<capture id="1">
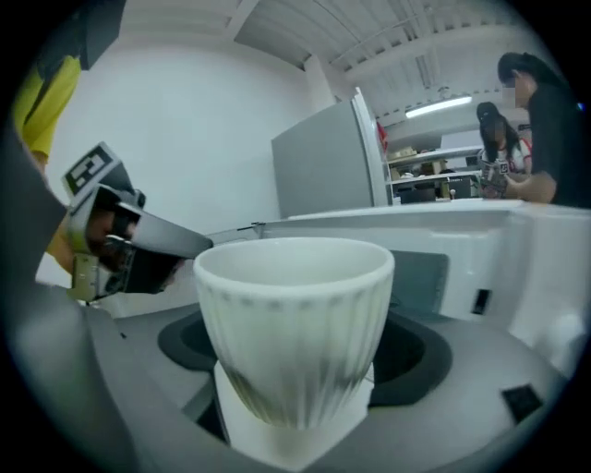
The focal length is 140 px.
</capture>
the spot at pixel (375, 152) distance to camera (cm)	40
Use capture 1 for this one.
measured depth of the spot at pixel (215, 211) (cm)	66
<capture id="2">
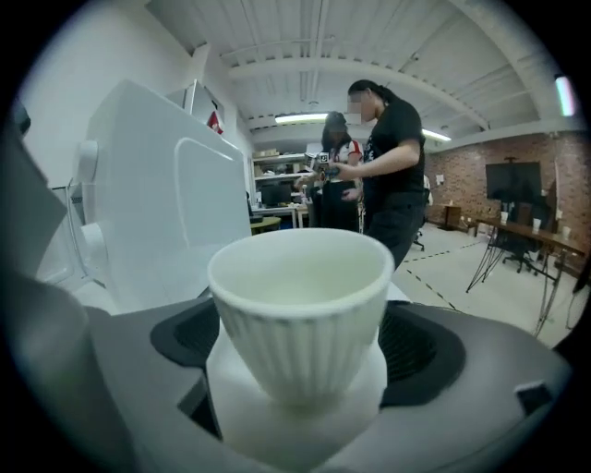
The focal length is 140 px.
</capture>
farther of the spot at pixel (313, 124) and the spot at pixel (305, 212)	spot at pixel (313, 124)
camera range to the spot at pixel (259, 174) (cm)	294
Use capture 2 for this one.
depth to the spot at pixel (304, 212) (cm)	203
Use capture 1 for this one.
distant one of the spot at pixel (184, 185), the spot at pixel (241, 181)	spot at pixel (241, 181)
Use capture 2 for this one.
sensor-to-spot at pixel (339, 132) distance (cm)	95
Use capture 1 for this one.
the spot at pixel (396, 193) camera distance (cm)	253
